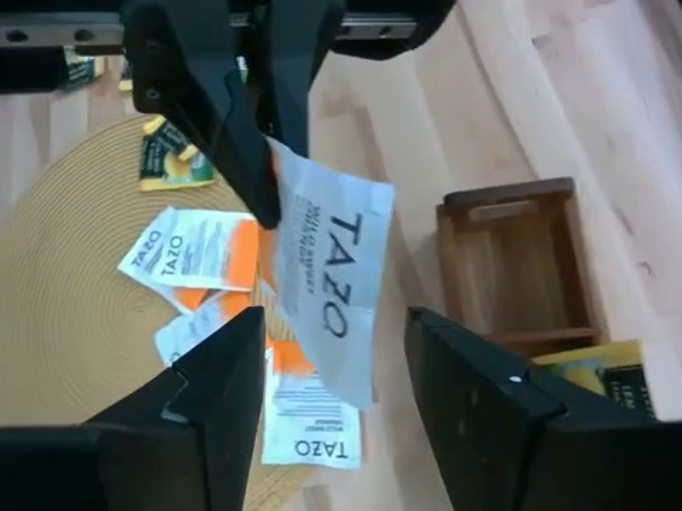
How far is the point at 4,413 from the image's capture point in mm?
357

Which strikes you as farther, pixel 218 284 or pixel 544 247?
pixel 218 284

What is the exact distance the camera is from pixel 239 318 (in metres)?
0.098

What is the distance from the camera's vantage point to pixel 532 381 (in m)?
0.073

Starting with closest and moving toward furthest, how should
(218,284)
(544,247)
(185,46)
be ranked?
(185,46) < (544,247) < (218,284)

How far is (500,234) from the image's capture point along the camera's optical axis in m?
0.317

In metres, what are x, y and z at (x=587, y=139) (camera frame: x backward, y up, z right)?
(-0.333, 0.080, 0.169)

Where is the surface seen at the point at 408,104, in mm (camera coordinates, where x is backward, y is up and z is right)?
(-368, 118, 52)

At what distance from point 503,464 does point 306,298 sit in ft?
0.247

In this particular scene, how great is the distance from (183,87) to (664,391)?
304mm

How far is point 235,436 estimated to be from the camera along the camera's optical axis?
2.92 inches

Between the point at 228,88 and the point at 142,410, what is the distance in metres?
0.115

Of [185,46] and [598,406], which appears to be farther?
[185,46]

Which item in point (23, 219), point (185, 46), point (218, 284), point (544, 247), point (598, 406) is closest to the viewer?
point (598, 406)

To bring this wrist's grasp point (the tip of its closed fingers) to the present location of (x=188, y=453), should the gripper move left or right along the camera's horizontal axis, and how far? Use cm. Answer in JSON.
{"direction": "left", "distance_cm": 1.8}

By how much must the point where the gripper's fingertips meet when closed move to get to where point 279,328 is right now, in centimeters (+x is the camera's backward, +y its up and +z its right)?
(-22.2, -3.4, -4.5)

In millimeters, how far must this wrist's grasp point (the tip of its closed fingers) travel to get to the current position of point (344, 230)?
27

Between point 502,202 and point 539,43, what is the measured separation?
0.546ft

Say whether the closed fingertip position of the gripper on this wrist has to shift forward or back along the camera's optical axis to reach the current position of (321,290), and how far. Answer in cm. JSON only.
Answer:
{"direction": "forward", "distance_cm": 2.0}

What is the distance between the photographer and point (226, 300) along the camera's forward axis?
13.47 inches

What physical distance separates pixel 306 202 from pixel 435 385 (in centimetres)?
6.3

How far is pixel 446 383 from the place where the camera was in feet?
0.286

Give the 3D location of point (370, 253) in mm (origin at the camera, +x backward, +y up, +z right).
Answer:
(-116, 1, 7)

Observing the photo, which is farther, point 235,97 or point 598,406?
point 235,97

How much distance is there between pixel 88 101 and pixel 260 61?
0.362 m

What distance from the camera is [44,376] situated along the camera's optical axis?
359 millimetres

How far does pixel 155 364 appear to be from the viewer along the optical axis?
34.3 centimetres
